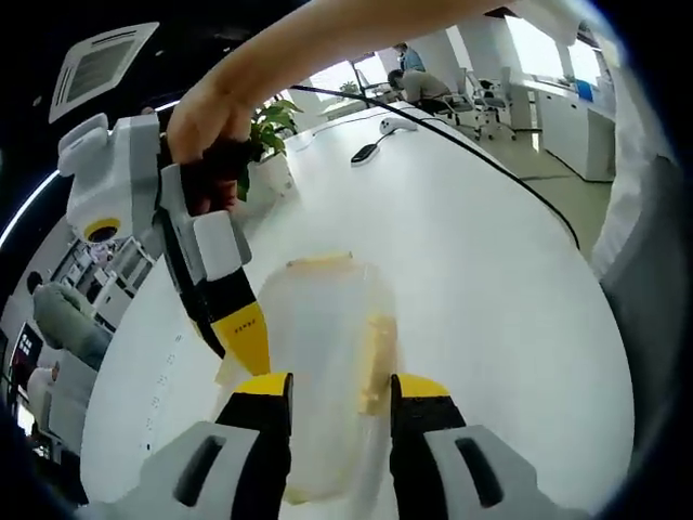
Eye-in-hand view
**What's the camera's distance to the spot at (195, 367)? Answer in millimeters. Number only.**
252

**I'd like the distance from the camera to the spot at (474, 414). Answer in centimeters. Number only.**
12.2

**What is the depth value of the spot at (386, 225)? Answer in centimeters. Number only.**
31.1

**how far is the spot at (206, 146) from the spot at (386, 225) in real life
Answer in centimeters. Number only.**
25.0

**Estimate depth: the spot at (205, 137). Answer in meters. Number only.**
0.100

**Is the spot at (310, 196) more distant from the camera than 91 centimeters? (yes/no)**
no

